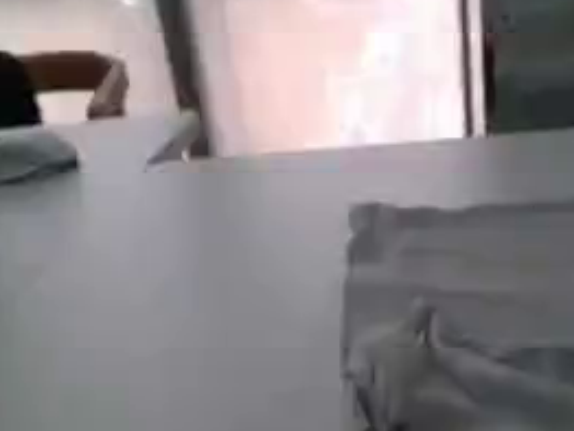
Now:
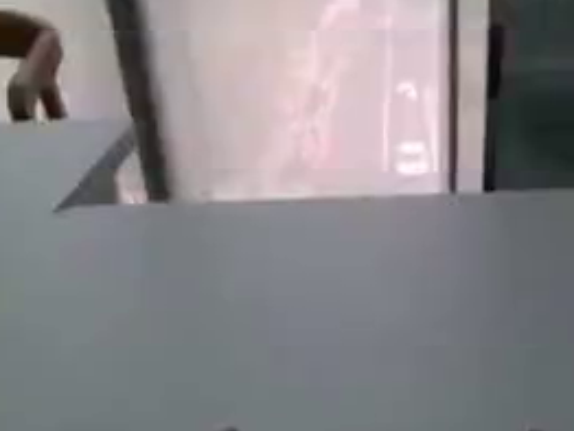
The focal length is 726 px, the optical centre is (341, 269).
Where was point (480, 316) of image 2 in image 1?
[443, 200]
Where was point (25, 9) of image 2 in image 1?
[96, 49]
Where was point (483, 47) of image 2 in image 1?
[479, 57]
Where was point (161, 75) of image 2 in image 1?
[212, 101]
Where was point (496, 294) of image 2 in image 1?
[456, 189]
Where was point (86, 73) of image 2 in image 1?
[147, 102]
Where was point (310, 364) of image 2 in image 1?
[325, 228]
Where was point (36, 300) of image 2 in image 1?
[139, 211]
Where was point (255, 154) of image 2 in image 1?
hidden
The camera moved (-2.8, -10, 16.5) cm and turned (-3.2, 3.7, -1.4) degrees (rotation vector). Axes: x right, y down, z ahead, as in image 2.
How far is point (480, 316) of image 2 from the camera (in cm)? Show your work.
Same point in image 1: (443, 200)
Lens distortion: small
Corrected for the turn = (443, 200) rotated by (3.2, -3.7, 1.4) degrees = (398, 161)
Disparity in y = 161 - 316 = -155 px
Pixels from centre = 161 - 269 = -108 px
Depth = (focal length * move down - pixels from centre * move ahead) / disparity = (726 * (-10) - (-108) * 16.5) / (-155) = (-7260 - (-1782)) / (-155) = -5478 / (-155) = 35.3 cm
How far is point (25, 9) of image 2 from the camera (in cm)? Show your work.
Same point in image 1: (96, 49)
Lens distortion: small
Corrected for the turn = (96, 49) rotated by (3.2, -3.7, 1.4) degrees = (43, -9)
Disparity in x = 43 - 25 = 18 px
Pixels from centre = 43 - 341 = -298 px
Depth = (focal length * move right - pixels from centre * move ahead) / disparity = (726 * (-2.8) - (-298) * 16.5) / 18 = (-2032.8 - (-4917)) / 18 = 2884.2 / 18 = 160.2 cm
